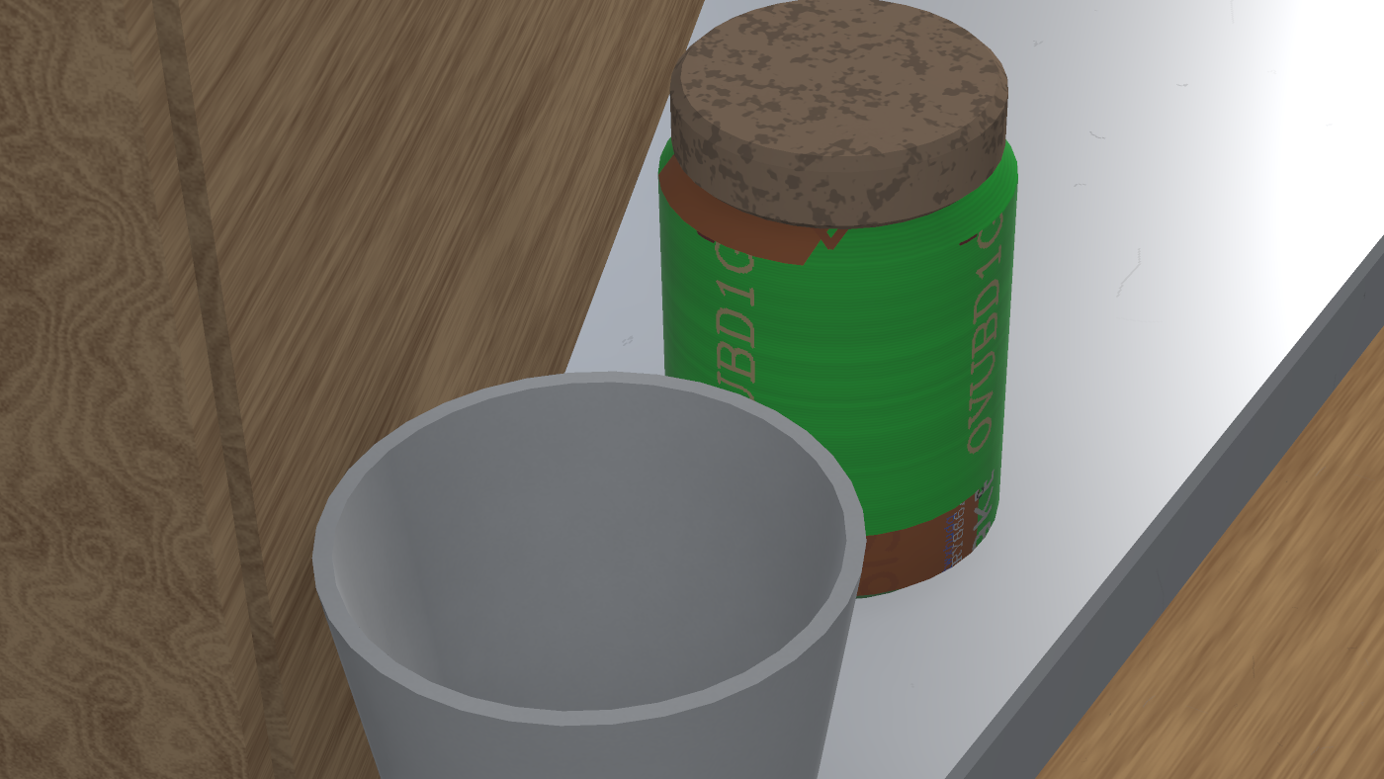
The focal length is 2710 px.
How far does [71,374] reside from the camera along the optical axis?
1.206 ft

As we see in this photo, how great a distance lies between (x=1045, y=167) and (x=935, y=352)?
17.5 centimetres

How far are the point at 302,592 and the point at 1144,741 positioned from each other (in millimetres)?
1215

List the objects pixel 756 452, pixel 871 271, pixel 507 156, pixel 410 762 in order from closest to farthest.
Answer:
pixel 410 762, pixel 756 452, pixel 871 271, pixel 507 156

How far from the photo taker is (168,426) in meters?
0.370

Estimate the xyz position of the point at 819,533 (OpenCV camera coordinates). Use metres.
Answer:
(0.020, 0.023, 0.427)

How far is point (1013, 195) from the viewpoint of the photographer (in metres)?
0.493

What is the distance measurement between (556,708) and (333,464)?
0.235 ft

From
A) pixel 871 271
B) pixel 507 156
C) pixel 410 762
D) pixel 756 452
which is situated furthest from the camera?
pixel 507 156

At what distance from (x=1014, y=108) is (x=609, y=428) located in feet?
0.857

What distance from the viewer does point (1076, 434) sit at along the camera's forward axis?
0.570m

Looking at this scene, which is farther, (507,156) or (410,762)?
(507,156)

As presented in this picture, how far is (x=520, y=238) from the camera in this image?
538mm

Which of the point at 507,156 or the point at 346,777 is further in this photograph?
the point at 507,156

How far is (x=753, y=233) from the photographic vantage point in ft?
1.574

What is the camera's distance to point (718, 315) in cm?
49.2

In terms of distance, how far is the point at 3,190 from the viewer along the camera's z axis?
351mm

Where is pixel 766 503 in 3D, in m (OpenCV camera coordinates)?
(0.012, 0.019, 0.440)

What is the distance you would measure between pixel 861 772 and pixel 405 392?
4.29 inches

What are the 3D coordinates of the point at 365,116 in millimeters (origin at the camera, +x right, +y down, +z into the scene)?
(-51, -43, 424)

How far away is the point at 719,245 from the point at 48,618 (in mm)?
144

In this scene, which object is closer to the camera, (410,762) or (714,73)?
(410,762)

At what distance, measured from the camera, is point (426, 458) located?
0.437 m
